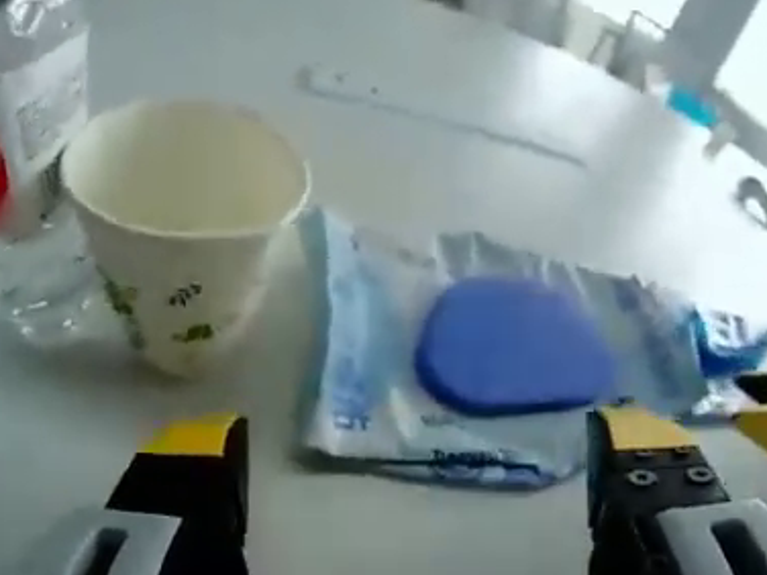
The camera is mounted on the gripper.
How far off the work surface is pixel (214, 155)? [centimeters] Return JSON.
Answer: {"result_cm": 7.2}
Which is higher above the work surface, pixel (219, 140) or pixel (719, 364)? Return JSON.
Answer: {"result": "pixel (219, 140)"}
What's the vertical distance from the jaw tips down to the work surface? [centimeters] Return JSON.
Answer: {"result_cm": 3.7}
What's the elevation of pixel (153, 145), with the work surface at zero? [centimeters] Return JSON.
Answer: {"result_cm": 7.2}
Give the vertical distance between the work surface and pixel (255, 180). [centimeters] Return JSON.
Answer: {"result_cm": 7.2}
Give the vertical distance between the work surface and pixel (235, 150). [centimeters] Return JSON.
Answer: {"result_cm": 7.4}
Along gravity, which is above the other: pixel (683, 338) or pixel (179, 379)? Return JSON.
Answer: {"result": "pixel (683, 338)"}
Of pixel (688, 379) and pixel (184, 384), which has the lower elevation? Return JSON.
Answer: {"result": "pixel (184, 384)"}
